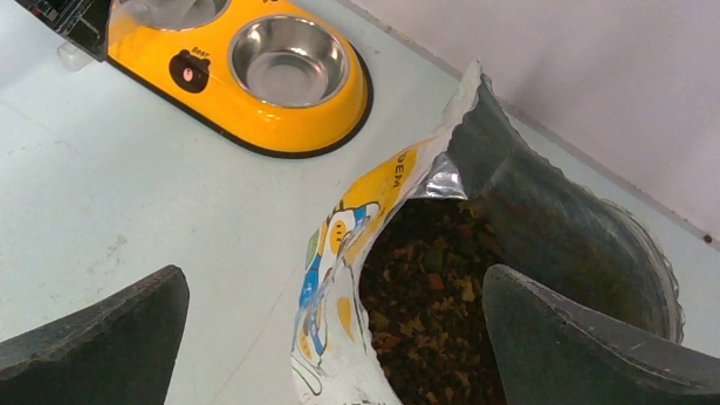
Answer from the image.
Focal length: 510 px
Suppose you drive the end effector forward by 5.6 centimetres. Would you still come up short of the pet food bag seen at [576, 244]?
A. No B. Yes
B. Yes
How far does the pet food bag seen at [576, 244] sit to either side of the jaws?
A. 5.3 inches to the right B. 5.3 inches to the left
A. 5.3 inches to the right
